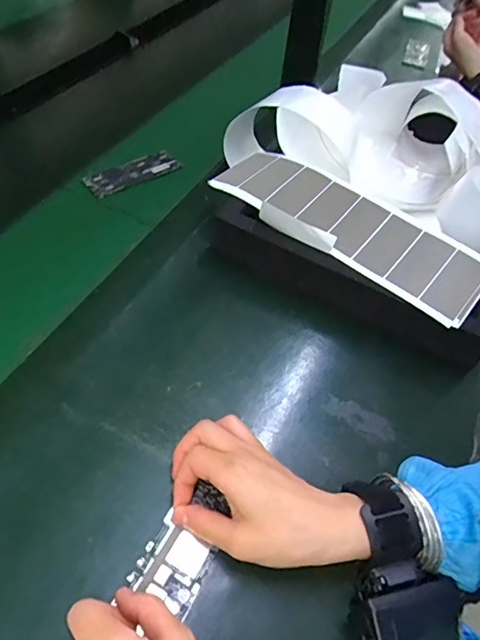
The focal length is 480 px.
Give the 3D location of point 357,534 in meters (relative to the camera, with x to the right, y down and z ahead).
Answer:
(0.074, 0.135, 0.300)

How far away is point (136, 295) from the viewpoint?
473 mm

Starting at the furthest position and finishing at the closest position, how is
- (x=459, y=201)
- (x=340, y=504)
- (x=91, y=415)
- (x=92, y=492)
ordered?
(x=459, y=201)
(x=91, y=415)
(x=92, y=492)
(x=340, y=504)

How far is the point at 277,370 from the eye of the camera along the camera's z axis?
1.430 ft

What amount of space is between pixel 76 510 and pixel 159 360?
0.466 ft

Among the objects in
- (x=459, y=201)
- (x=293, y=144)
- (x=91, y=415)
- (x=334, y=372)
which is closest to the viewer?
(x=91, y=415)

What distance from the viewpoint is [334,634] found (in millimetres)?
317

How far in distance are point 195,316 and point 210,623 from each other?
0.844ft

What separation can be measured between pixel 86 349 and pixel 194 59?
1343 millimetres

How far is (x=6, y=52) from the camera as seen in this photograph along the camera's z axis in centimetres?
106.0

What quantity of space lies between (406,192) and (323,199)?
17.6cm

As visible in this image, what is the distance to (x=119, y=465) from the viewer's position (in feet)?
1.191

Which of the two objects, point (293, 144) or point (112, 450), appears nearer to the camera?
point (112, 450)

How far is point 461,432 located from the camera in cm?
41.8

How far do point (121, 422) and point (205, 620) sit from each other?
0.154 m

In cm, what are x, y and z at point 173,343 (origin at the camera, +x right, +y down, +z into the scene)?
(-6.2, 2.2, 44.4)

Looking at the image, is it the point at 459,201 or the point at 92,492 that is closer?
the point at 92,492

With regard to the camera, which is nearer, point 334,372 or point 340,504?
point 340,504

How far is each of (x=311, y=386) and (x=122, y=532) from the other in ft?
0.638

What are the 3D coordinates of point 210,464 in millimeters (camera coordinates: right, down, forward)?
(-20, 98, 324)

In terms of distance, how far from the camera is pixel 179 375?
0.421 m

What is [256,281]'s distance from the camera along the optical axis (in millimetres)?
491

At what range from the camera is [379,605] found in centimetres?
29.0
